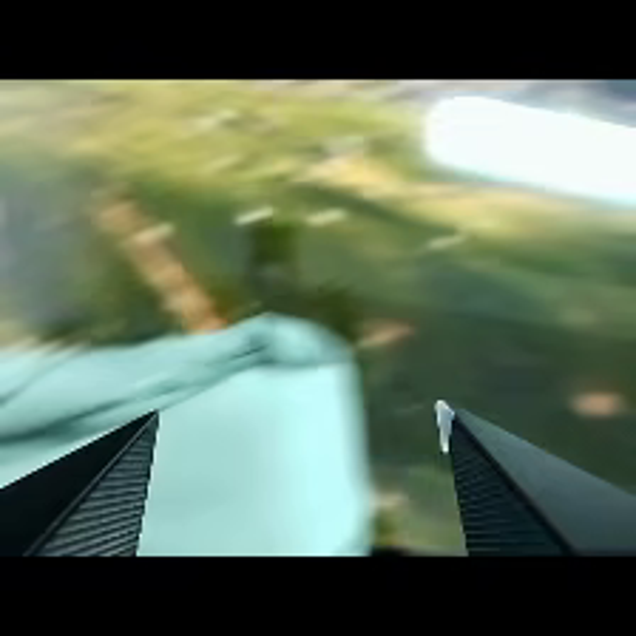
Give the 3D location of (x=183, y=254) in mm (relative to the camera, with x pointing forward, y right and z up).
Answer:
(337, -56, 37)

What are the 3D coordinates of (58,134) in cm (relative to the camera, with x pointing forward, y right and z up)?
(32.9, -11.5, 9.4)

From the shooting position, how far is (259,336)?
1.119 ft

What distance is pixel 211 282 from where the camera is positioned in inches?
13.34

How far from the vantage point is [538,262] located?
0.348m

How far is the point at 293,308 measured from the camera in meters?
0.342

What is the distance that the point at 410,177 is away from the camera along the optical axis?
33.8 cm

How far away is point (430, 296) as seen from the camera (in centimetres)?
34.7

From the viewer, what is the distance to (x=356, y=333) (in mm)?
345

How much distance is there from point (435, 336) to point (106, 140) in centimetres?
19.0

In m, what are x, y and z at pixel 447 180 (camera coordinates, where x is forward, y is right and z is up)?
(0.340, 0.075, 0.074)

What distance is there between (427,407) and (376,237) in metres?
0.090

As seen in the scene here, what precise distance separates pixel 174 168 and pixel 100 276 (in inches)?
2.53

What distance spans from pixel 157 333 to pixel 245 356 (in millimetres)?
45

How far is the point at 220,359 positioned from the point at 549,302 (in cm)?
17.1

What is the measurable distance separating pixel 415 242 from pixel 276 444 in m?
0.122

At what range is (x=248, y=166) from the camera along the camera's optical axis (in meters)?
0.334

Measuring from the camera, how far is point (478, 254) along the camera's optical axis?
346mm
